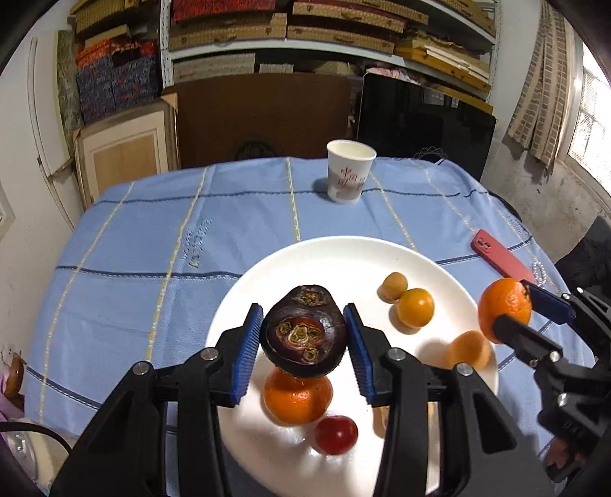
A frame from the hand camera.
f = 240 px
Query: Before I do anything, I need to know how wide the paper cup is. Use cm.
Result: Edge to edge, the paper cup spans 6.2 cm.
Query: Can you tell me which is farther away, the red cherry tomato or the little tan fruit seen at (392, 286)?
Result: Of the red cherry tomato and the little tan fruit seen at (392, 286), the more remote from the camera is the little tan fruit.
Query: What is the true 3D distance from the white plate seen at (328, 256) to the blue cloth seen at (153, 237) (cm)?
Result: The distance separating the white plate and the blue cloth is roughly 23.9 cm.
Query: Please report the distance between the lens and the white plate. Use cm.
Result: As far as I can tell, the white plate is 24.4 cm from the camera.
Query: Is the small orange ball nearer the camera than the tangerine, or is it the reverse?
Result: Comparing how far the small orange ball and the tangerine are from the camera, the nearer is the tangerine.
